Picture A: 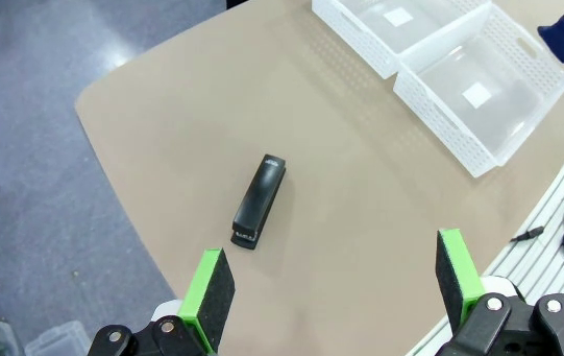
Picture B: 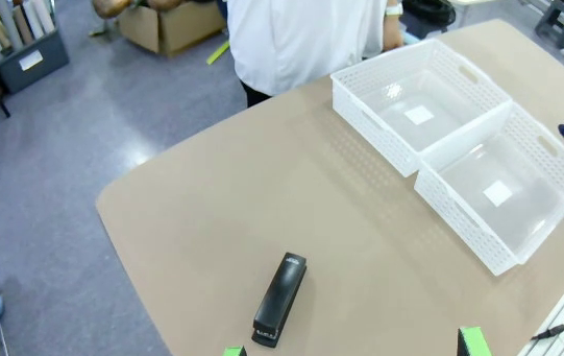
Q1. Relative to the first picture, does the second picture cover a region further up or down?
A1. Up.

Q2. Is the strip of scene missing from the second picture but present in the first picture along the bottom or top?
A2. Bottom.

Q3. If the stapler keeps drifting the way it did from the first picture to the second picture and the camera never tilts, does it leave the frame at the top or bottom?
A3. Bottom.

